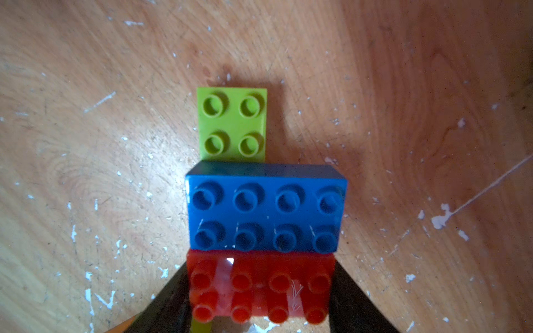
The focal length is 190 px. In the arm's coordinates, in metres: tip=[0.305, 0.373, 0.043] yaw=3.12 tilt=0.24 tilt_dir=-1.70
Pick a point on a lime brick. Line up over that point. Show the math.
Lime brick: at (231, 124)
Going straight down, the gripper lands at: (262, 269)
Error right in the picture ≈ -0.014 m
Error up in the picture ≈ 0.068 m
Picture right, in the arm's axes = (cos(yaw), sin(yaw)) = (cos(3.12), sin(3.12)) = (-1.000, 0.022)
Picture up, in the arm's axes = (-sin(yaw), cos(yaw)) = (-0.022, -1.000)
Move = error right * picture right + error up * picture up = -0.014 * (-1.000, 0.022) + 0.068 * (-0.022, -1.000) = (0.013, -0.068) m
Goal = tip + move = (0.305, 0.373) + (0.013, -0.068) = (0.318, 0.305) m
Length of the move = sqrt(0.013^2 + (-0.068)^2) = 0.069 m
Already lined up (within 0.02 m)? 0.069 >= 0.02, so no
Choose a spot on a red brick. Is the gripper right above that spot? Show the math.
Red brick: at (277, 269)
Going straight down, the gripper lands at: (262, 269)
Error right in the picture ≈ 0.006 m
Error up in the picture ≈ 0.016 m
Picture right, in the arm's axes = (cos(yaw), sin(yaw)) = (cos(3.12), sin(3.12)) = (-1.000, 0.022)
Picture up, in the arm's axes = (-sin(yaw), cos(yaw)) = (-0.022, -1.000)
Move = error right * picture right + error up * picture up = 0.006 * (-1.000, 0.022) + 0.016 * (-0.022, -1.000) = (-0.006, -0.016) m
Goal = tip + move = (0.305, 0.373) + (-0.006, -0.016) = (0.299, 0.357) m
Length of the move = sqrt((-0.006)^2 + (-0.016)^2) = 0.017 m
Lined up (within 0.02 m)? 0.017 < 0.02, so yes
